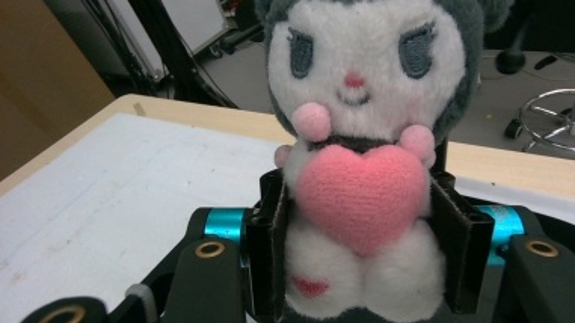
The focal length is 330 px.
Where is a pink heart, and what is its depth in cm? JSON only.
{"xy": [361, 192], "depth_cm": 7.4}
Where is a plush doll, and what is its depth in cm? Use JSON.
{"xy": [375, 59], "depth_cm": 7.4}
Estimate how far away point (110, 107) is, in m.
0.62
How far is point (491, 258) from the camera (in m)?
0.08
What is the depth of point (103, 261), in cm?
33.4
